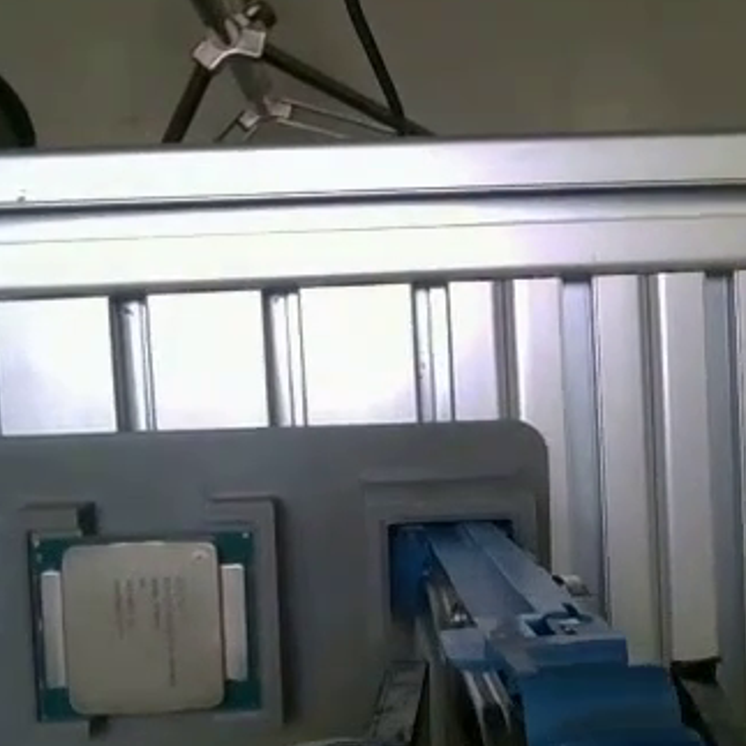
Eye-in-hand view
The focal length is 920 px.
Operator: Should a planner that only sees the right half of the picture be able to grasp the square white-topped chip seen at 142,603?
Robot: No.
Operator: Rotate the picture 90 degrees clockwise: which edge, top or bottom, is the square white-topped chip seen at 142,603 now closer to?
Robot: Top.
